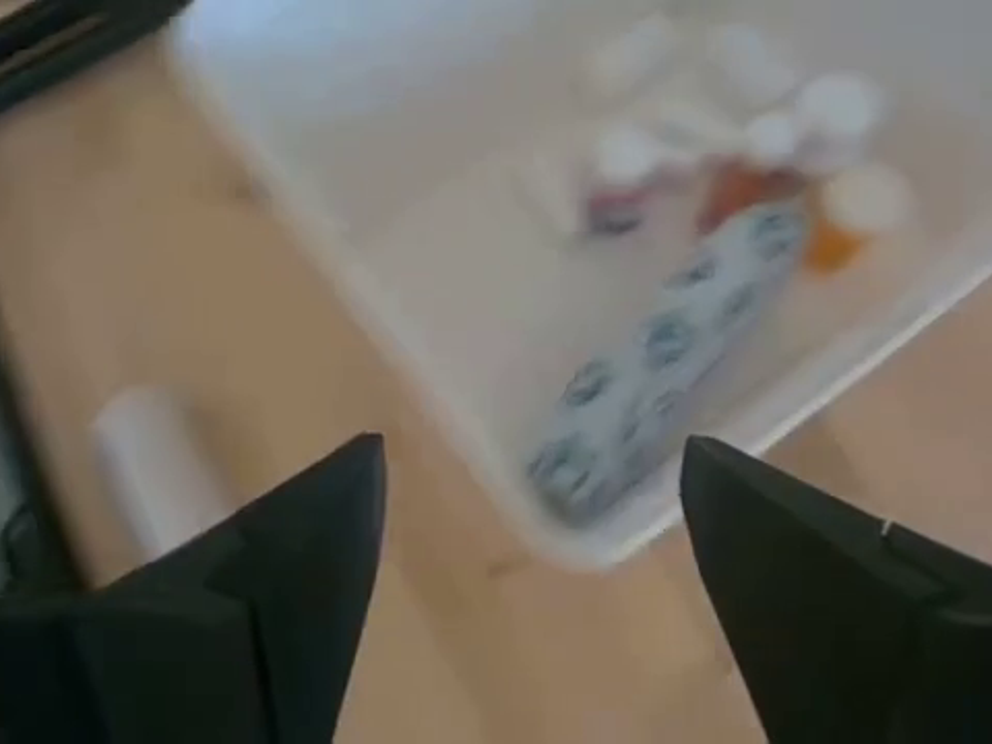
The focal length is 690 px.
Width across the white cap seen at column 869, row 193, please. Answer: About 4.4 cm across.
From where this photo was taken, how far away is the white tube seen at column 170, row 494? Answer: About 40.7 cm from the camera.
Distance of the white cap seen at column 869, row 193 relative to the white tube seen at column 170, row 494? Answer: Estimated: 46.2 cm.
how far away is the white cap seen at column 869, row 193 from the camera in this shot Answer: About 41.4 cm from the camera.
